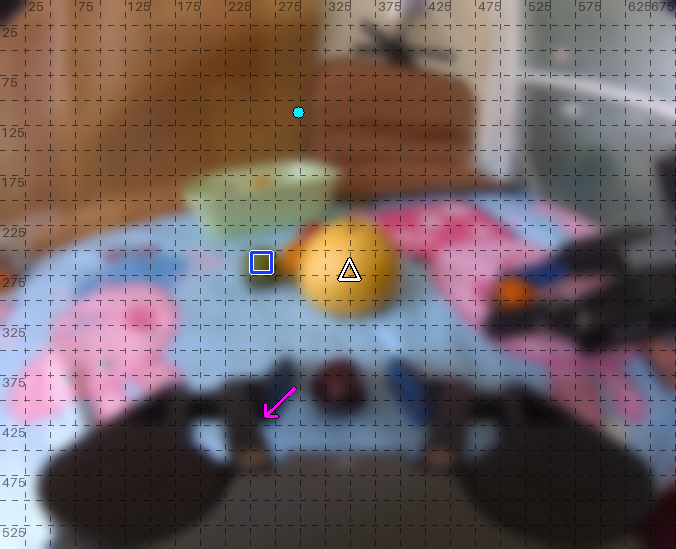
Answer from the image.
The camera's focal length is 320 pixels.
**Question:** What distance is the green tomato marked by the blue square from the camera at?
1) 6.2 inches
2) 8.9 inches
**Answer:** 2)

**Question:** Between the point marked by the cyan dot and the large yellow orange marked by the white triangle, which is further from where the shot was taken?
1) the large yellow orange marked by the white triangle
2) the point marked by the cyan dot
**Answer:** 2)

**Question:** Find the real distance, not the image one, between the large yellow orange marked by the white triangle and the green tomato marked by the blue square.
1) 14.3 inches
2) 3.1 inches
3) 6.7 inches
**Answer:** 2)

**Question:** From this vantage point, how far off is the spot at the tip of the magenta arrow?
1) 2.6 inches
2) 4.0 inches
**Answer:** 2)

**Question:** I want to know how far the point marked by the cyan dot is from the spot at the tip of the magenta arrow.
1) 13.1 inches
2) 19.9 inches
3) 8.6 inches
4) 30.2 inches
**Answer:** 2)

